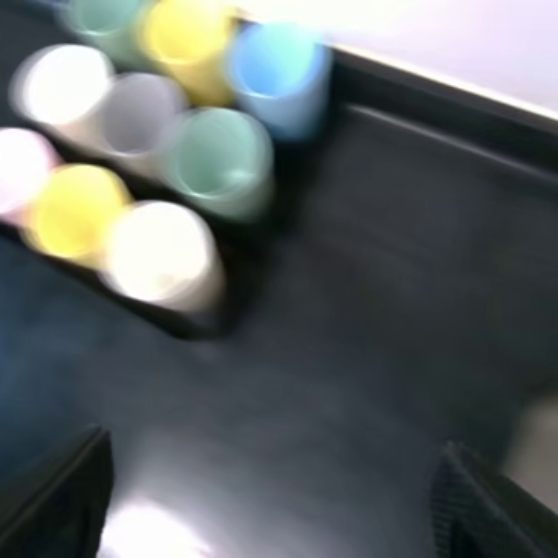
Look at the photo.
[request] Is the tray at column 196, row 323 left or right of the robot hand?
a: right b: left
[reply] b: left
[request] How far must the end effector move forward until its tips are level with the tray at column 196, row 323?
a: 574 millimetres b: 283 millimetres
[reply] b: 283 millimetres
